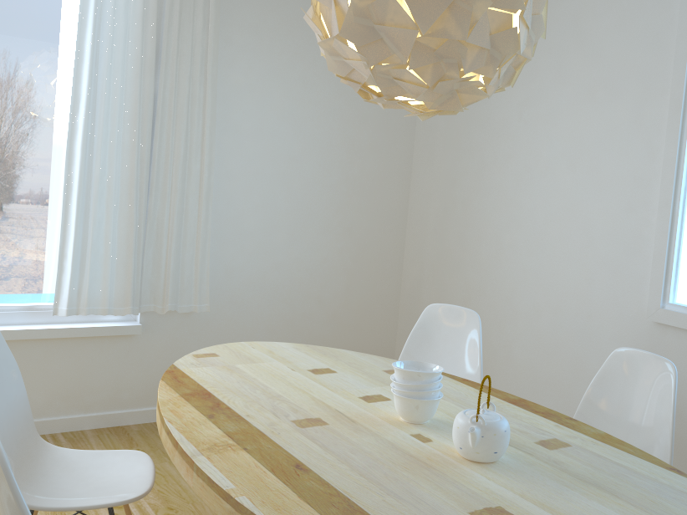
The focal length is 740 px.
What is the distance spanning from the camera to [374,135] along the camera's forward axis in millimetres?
4597

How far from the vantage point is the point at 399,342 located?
4.88m

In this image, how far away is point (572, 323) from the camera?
144 inches

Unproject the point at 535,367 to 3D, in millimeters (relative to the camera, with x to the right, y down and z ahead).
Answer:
(1003, 574, 3866)

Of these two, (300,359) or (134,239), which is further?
(134,239)

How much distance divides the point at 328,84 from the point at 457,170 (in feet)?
3.06

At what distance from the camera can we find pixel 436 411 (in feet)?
7.43

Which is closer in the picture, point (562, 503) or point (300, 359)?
point (562, 503)

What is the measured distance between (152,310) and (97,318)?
29 centimetres

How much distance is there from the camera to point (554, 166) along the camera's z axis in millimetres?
3757

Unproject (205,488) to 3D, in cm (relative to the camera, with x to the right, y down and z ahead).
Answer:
(-31, 51, 170)

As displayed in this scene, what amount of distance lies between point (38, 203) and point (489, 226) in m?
2.38

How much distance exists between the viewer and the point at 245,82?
4.10 metres

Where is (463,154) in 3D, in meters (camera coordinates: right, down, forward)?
(0.72, -0.62, 4.36)

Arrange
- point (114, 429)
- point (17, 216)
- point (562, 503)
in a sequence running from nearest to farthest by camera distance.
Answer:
1. point (562, 503)
2. point (17, 216)
3. point (114, 429)

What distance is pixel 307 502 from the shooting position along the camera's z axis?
5.19 ft

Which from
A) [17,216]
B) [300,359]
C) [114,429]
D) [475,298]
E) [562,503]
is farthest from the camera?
[475,298]

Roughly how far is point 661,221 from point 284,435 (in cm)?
205

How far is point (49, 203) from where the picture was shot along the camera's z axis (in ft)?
12.3

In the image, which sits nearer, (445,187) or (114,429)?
(114,429)

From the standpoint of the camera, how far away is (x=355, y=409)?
7.31ft

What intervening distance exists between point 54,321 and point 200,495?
7.86ft

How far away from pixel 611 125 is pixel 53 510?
2.81 m
